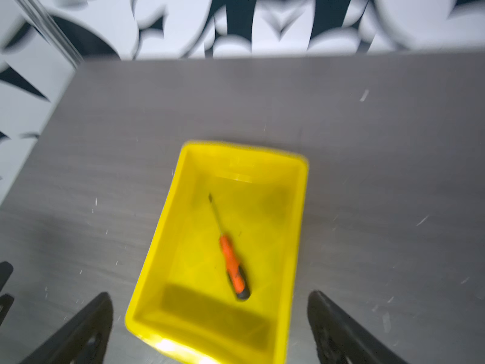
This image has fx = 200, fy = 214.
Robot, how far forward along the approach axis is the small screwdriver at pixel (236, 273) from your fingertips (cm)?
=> 12.8cm
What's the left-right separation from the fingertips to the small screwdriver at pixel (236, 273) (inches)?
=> 1.2in to the right
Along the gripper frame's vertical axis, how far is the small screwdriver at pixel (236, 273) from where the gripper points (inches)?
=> 5.4in down
